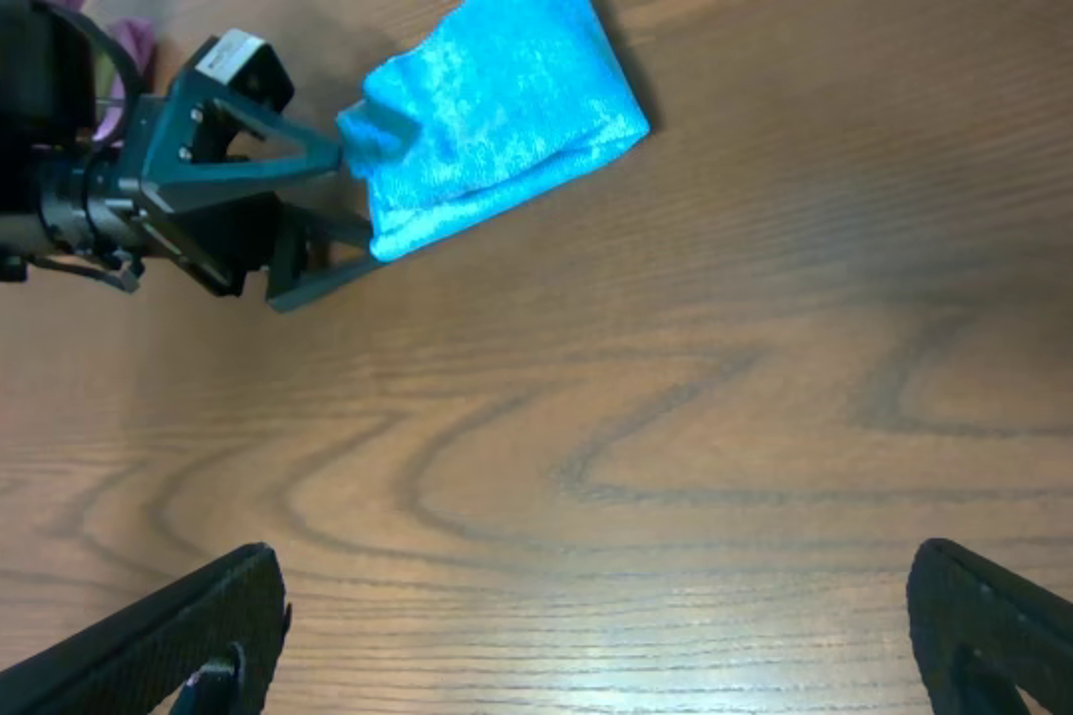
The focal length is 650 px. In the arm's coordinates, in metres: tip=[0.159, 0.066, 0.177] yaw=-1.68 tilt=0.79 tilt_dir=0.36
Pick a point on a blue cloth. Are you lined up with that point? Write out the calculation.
Blue cloth: at (497, 112)
Going straight down, the gripper lands at: (780, 547)
Offset right in the image ≈ -0.127 m
Offset up in the image ≈ 0.220 m
Image right, in the arm's axes = (cos(yaw), sin(yaw)) = (cos(-1.68), sin(-1.68)) = (-0.109, -0.994)
Image up, in the arm's axes = (-sin(yaw), cos(yaw)) = (0.994, -0.109)
Move = offset right × image right + offset up × image up = -0.127 × (-0.109, -0.994) + 0.220 × (0.994, -0.109) = (0.233, 0.102) m
Goal = tip + move = (0.159, 0.066) + (0.233, 0.102) = (0.392, 0.168) m
Length of the move = √(0.233² + 0.102²) = 0.254 m
Lined up (within 0.02 m)? 0.254 ≥ 0.02, so no
